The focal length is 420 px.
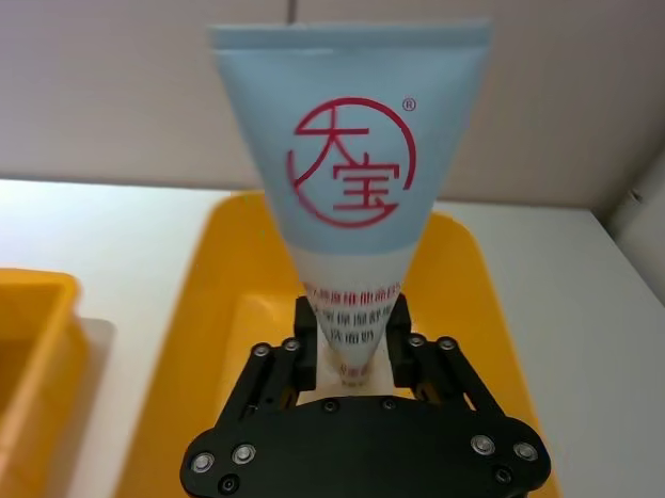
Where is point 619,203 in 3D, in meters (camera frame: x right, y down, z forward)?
(0.395, -0.063, 0.569)

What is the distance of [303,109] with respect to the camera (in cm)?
8.4

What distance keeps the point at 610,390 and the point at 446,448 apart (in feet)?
1.298

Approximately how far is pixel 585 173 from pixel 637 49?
0.163 meters

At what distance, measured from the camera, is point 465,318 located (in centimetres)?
32.3

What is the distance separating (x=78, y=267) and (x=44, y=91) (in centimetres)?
17.4

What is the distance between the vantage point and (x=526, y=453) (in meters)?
0.100

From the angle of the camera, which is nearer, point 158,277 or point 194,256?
point 194,256

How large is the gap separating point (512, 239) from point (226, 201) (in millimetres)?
381

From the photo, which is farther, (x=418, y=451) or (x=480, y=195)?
(x=480, y=195)

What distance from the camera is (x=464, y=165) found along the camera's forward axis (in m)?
0.512

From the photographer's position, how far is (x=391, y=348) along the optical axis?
0.524 ft

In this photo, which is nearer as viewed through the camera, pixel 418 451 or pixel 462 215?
pixel 418 451

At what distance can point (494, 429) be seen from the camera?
0.107 meters

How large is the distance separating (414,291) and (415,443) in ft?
0.964

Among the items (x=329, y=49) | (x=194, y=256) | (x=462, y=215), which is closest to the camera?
(x=329, y=49)

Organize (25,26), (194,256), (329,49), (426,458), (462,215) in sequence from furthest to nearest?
(462,215) > (25,26) > (194,256) > (426,458) > (329,49)

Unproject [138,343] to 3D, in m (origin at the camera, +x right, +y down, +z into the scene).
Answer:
(-0.161, 0.079, 0.347)

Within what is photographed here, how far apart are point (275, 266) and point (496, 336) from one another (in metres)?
0.192

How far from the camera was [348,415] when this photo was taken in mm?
117

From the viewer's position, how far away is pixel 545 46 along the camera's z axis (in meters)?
0.391

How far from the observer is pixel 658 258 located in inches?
19.94

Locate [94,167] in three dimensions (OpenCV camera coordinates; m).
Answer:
(-0.267, -0.091, 0.467)
